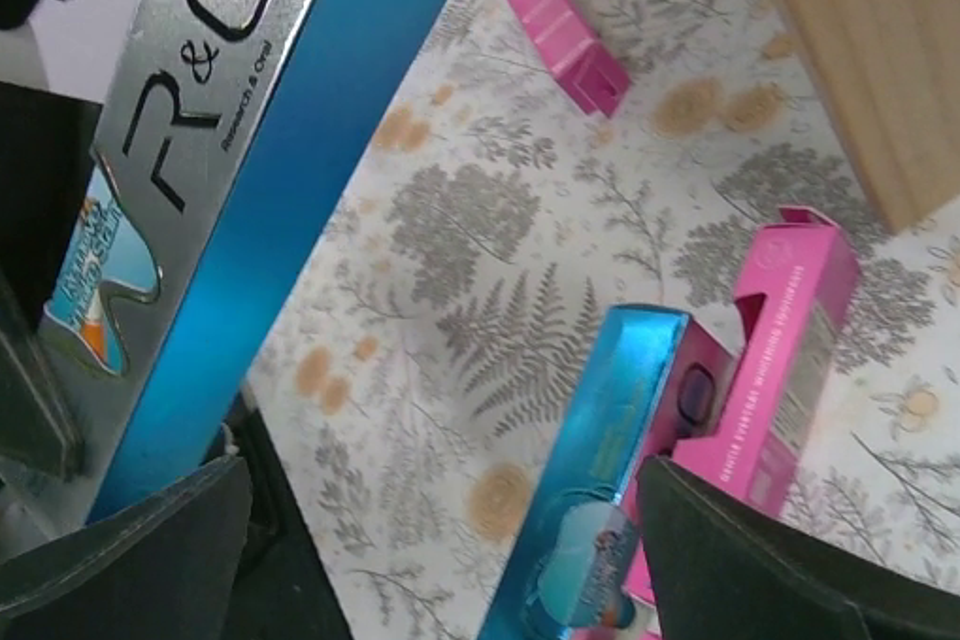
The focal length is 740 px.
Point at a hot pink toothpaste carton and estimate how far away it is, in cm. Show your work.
Position in the image: (583, 67)
Edge pixels: (539, 51), (582, 18)
Span in the image = sqrt((582 - 539)^2 + (51 - 18)^2) = 54 px
True span ≈ 3.1 cm
Depth = focal length * true span / span in the image = 740 * 3.1 / 54 = 42.5 cm
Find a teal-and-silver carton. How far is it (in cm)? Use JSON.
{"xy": [655, 378], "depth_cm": 29.1}
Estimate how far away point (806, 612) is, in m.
0.079
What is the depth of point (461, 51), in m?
0.591
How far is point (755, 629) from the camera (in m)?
0.092
